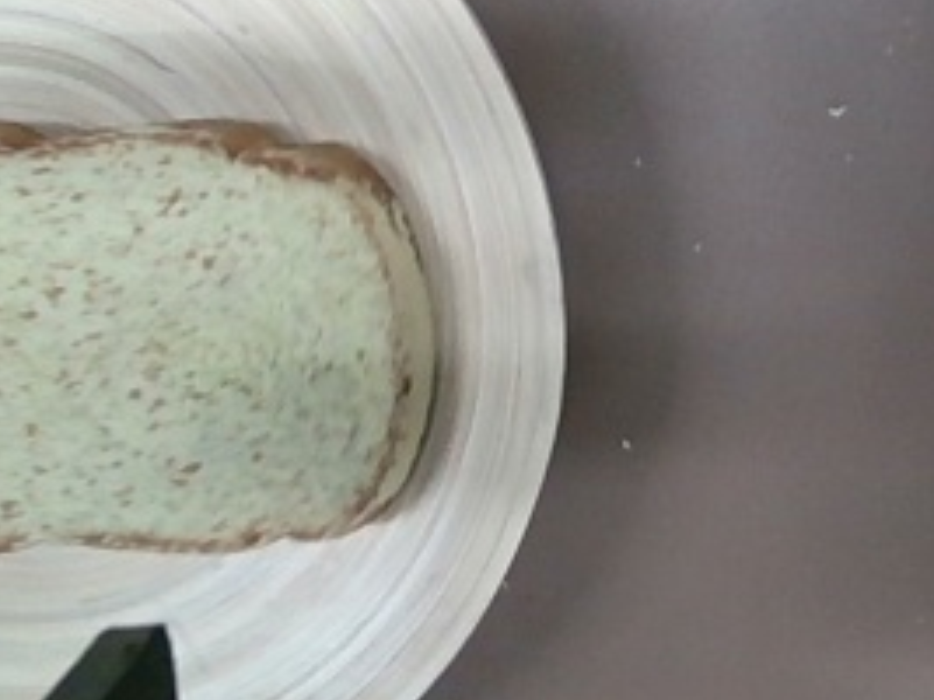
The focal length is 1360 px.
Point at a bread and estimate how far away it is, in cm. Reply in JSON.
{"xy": [155, 337], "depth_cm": 34.7}
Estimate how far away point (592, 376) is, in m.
0.378
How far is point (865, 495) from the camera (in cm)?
37.8
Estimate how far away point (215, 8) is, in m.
0.344
